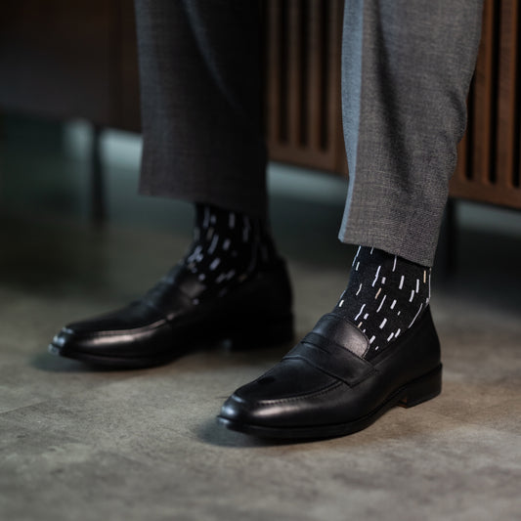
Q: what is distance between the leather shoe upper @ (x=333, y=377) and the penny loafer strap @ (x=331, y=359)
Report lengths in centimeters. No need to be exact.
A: My estimate is 2 cm.
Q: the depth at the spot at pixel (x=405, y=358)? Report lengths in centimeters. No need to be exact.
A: Depth: 146 cm.
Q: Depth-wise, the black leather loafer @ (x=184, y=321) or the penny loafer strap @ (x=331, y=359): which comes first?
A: The penny loafer strap is closer.
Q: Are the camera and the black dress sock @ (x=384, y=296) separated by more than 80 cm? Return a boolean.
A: True
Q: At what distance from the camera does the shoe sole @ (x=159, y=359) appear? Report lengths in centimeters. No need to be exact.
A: I'd estimate 161 cm.
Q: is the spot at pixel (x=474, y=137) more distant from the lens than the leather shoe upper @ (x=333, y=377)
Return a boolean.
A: True
